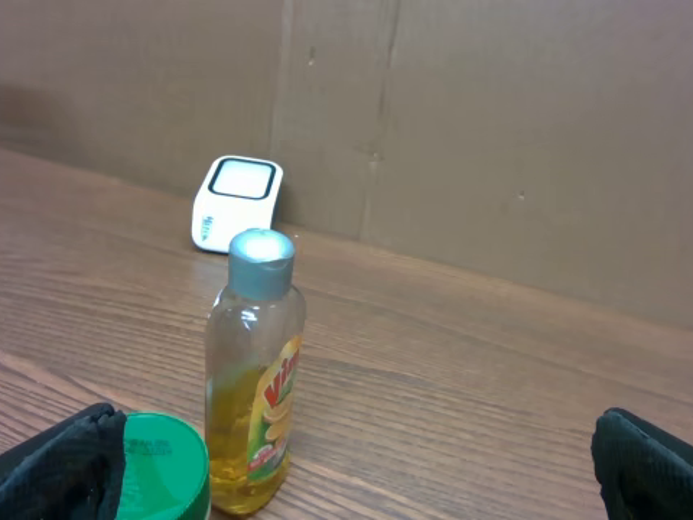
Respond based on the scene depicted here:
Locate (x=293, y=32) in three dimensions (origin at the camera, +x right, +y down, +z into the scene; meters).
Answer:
(-0.065, -0.284, 0.585)

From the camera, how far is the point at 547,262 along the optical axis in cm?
59.1

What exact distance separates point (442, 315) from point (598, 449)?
0.42 m

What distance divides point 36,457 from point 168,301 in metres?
0.41

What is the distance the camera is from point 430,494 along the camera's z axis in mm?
303

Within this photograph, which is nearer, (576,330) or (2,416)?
(2,416)

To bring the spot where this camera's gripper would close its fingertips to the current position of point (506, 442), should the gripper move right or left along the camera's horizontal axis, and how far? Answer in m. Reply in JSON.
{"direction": "right", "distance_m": 0.118}

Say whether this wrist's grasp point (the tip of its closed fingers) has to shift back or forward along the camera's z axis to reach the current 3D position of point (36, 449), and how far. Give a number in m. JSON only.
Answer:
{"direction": "back", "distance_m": 0.020}

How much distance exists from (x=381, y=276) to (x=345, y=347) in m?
0.16

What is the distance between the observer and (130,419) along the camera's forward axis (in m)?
0.22

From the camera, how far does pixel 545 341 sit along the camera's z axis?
490 millimetres

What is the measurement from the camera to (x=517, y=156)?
0.56 m

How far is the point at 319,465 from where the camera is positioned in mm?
312

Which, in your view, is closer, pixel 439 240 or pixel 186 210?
pixel 439 240

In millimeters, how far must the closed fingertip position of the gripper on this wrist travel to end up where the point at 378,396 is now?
296

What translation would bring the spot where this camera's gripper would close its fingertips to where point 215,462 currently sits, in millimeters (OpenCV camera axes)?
(-75, 76, 163)

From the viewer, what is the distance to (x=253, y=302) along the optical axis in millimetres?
225

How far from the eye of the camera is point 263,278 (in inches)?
8.63

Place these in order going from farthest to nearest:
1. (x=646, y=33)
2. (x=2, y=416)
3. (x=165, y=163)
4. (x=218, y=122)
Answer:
1. (x=165, y=163)
2. (x=218, y=122)
3. (x=646, y=33)
4. (x=2, y=416)

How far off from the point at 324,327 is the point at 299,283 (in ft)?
0.28

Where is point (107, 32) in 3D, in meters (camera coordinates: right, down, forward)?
(-0.337, -0.322, 0.673)

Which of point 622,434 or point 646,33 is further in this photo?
point 646,33

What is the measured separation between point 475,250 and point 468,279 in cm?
4.2

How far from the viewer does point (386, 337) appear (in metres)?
0.46

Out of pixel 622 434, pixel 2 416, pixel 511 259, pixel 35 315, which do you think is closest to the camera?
pixel 622 434

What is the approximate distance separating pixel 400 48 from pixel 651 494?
0.56 m

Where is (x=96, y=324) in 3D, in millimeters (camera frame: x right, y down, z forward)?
(-216, 55, 414)
